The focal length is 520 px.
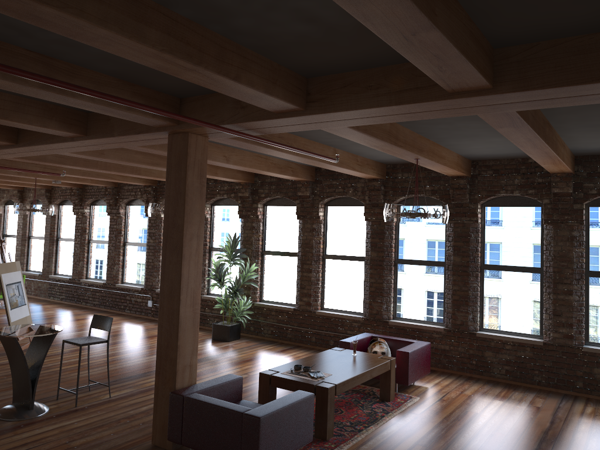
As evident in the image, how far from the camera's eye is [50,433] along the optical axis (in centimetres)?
526

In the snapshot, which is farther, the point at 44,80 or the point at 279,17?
the point at 44,80

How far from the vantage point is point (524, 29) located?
3.10m

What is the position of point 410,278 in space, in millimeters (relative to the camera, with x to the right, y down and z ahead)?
(1902, 1336, 8937)

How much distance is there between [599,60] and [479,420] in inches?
180

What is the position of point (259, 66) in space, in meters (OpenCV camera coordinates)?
(-0.29, -0.96, 3.71)

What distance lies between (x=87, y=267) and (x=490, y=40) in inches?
510

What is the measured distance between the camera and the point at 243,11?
300 cm

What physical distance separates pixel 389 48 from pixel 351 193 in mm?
6003

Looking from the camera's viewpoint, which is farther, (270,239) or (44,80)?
(270,239)

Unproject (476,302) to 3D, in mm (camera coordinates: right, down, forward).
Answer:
(2779, 1604, 8191)

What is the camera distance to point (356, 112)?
13.3 ft

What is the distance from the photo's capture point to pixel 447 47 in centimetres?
272

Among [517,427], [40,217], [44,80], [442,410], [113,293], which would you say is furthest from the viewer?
[40,217]

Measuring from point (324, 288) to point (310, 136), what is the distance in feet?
13.1

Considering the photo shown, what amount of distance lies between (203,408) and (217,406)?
0.16m

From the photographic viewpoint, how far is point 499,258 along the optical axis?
8182mm

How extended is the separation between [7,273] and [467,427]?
6.27m

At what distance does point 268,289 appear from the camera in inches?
416

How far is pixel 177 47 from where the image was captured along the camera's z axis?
3.06 m

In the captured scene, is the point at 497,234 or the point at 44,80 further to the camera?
the point at 497,234

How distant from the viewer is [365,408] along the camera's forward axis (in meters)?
6.34

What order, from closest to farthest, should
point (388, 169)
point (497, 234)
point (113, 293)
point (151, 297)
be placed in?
point (497, 234)
point (388, 169)
point (151, 297)
point (113, 293)
